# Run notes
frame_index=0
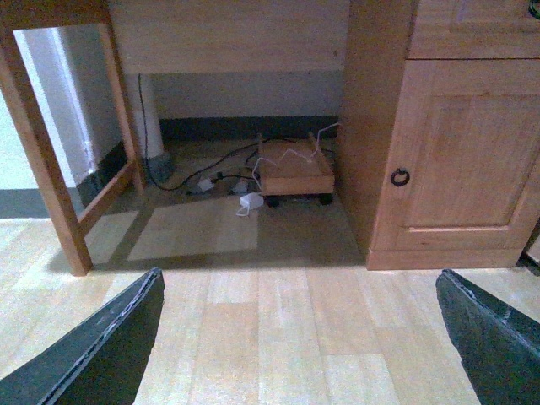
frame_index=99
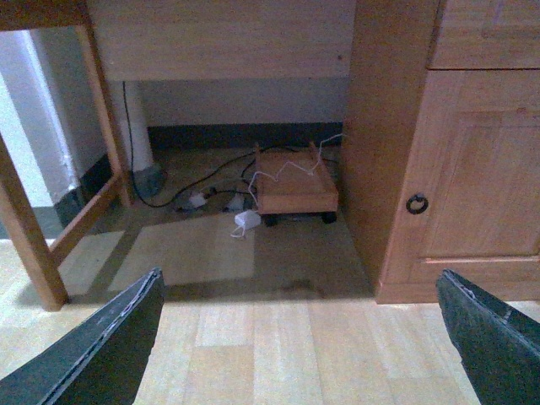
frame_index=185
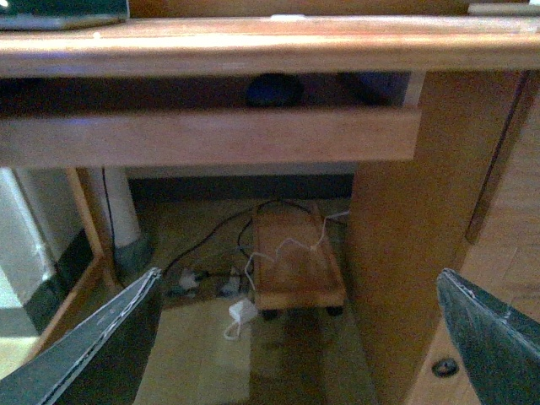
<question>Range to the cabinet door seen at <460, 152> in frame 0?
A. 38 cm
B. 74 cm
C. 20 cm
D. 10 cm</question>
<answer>B</answer>
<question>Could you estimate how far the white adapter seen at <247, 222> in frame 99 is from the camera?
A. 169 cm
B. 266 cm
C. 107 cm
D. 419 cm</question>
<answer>C</answer>
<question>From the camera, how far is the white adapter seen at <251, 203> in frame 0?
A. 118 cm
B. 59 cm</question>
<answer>A</answer>
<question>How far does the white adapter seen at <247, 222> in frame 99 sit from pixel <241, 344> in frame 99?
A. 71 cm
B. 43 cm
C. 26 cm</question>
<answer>B</answer>
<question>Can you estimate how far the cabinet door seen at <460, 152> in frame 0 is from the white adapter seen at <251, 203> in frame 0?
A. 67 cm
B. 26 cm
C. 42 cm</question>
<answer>A</answer>
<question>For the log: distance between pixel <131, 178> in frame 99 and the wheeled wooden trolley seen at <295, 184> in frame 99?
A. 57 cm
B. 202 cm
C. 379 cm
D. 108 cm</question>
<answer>A</answer>
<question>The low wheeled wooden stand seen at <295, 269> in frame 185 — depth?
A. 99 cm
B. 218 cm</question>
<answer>A</answer>
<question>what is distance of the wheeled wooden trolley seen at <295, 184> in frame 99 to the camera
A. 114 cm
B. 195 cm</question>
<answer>A</answer>
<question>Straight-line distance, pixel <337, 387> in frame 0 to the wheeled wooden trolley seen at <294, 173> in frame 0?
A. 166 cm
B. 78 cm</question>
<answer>B</answer>
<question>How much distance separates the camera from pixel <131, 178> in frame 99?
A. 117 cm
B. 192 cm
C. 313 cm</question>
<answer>A</answer>
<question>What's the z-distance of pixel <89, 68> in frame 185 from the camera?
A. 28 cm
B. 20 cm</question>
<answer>A</answer>
